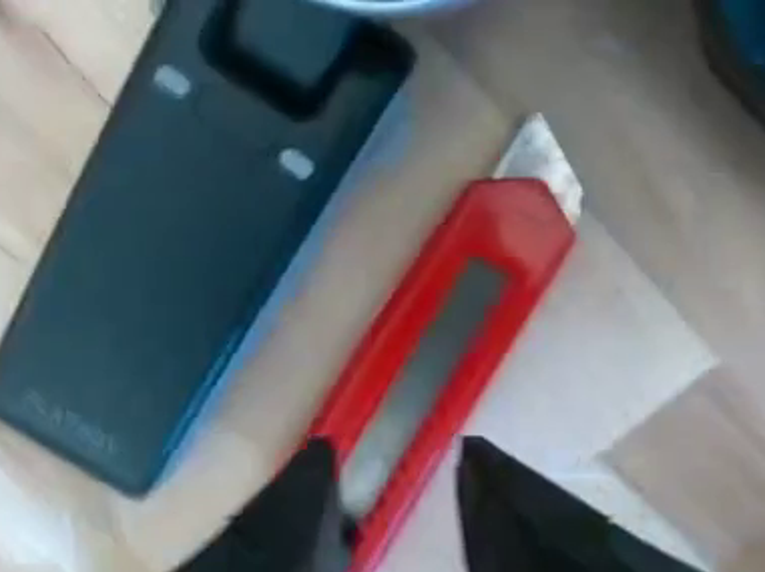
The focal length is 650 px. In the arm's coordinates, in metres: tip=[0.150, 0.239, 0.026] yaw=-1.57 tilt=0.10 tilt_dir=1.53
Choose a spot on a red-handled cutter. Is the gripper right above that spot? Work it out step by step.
Red-handled cutter: pixel (438, 340)
Where the gripper would land: (420, 405)
Error right in the picture: about 0.003 m
Error up in the picture: about 0.014 m
Picture right, in the arm's axes = (cos(yaw), sin(yaw)) = (cos(-1.57), sin(-1.57)) = (0.001, -1.000)
Picture up, in the arm's axes = (-sin(yaw), cos(yaw)) = (1.000, 0.001)
Move = error right * picture right + error up * picture up = 0.003 * (0.001, -1.000) + 0.014 * (1.000, 0.001) = (0.014, -0.003) m
New position = tip + move = (0.150, 0.239) + (0.014, -0.003) = (0.164, 0.236) m
Length of the move = sqrt(0.014^2 + (-0.003)^2) = 0.014 m
Lined up (within 0.02 m)? 0.014 < 0.02, so yes
